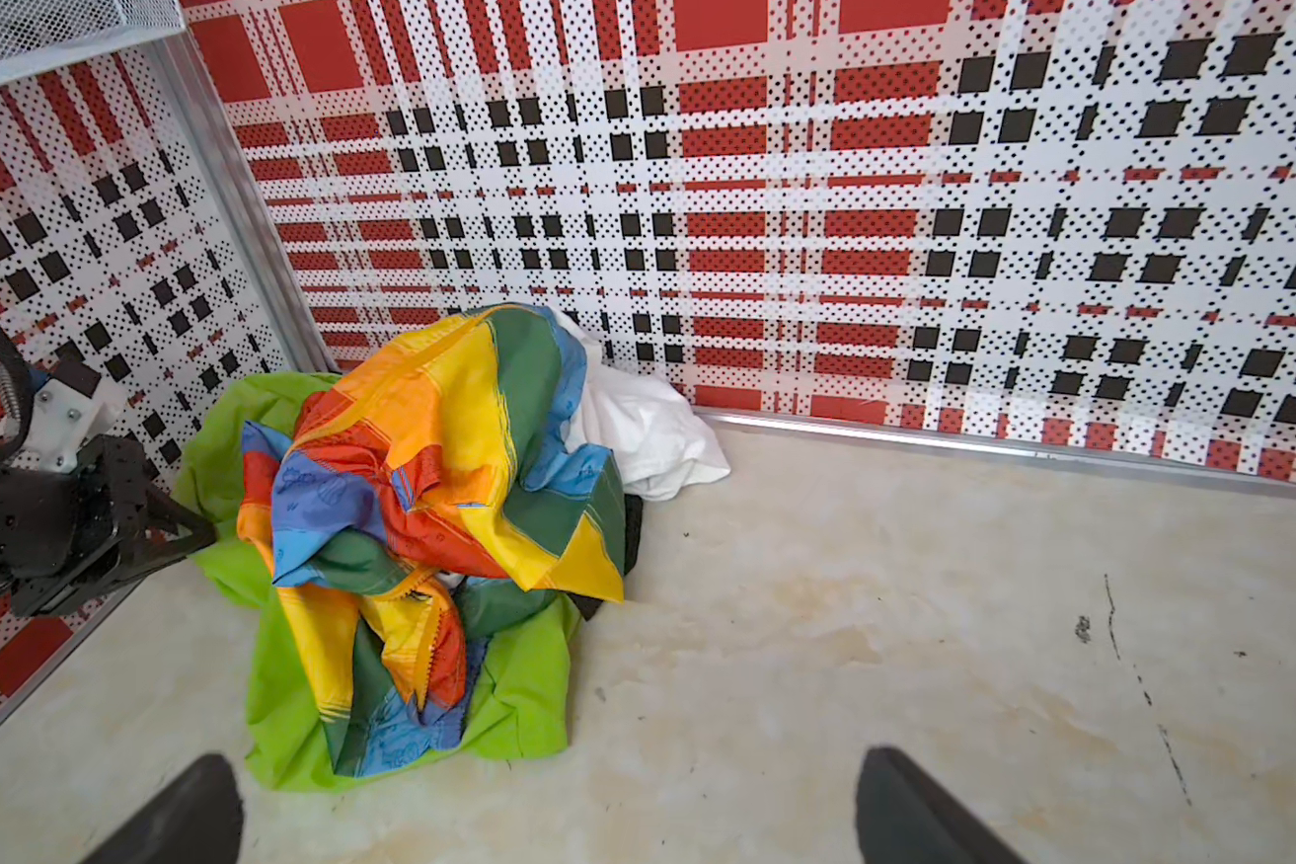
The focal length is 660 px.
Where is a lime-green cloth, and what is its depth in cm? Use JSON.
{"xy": [514, 717], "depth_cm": 42.1}
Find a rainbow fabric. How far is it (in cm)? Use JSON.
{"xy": [421, 478], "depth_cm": 40.9}
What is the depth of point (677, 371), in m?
0.697
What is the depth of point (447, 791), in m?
0.416
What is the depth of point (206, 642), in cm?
54.3
